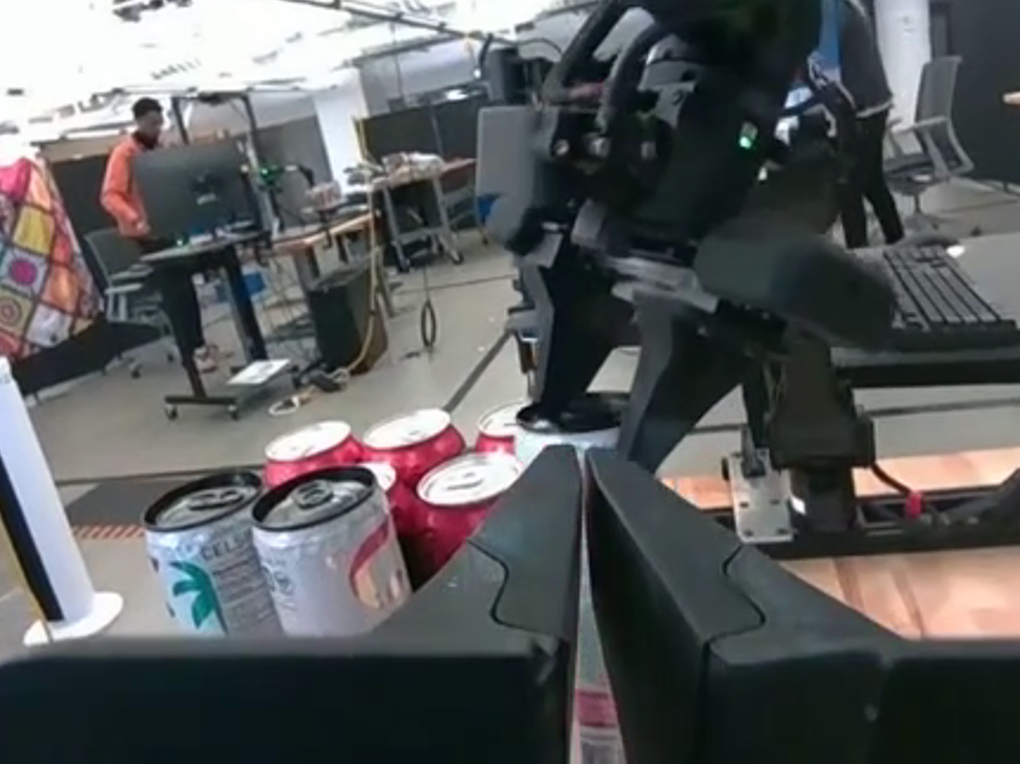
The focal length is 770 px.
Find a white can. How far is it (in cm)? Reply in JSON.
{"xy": [323, 526], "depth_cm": 30.1}
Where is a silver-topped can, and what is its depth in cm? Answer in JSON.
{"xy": [202, 547], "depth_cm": 31.9}
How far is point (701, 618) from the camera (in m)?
0.061
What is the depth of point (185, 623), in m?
0.328
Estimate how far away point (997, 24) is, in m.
4.257
